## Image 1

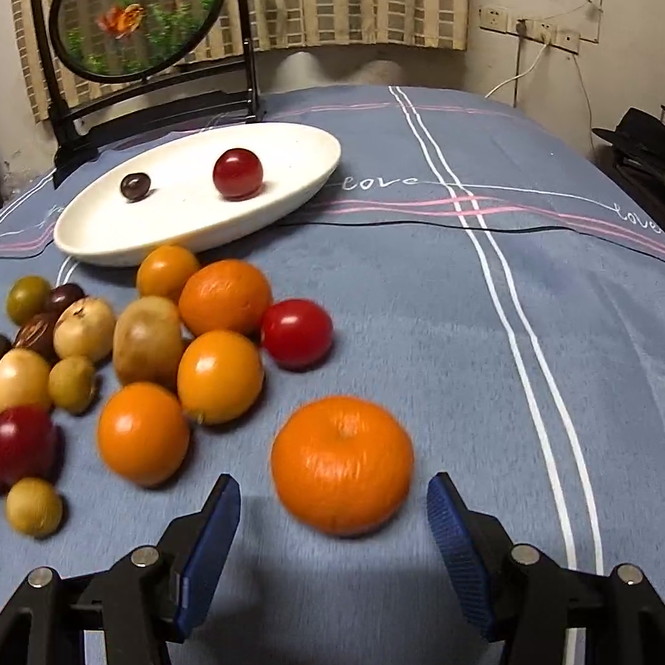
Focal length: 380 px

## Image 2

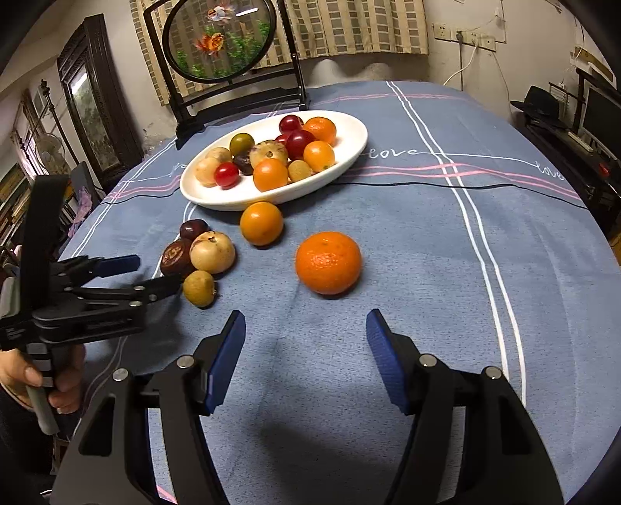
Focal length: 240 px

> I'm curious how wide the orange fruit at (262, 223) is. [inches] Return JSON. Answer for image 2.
{"result_in": 1.5}
